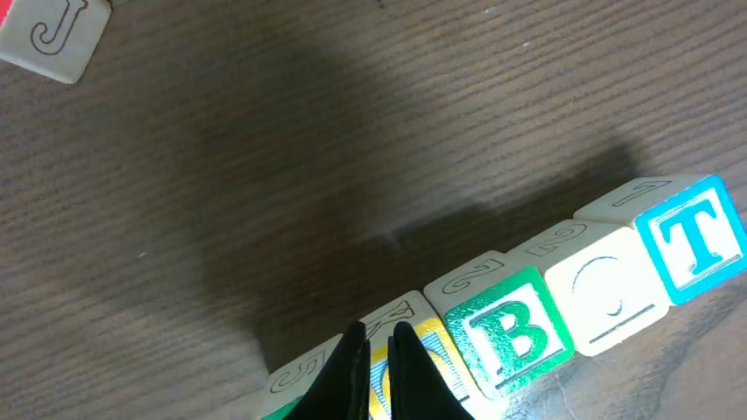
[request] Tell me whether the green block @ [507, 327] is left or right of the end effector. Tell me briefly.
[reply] Right!
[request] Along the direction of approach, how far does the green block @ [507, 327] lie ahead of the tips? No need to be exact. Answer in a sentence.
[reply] The green block @ [507, 327] is 0.01 m ahead.
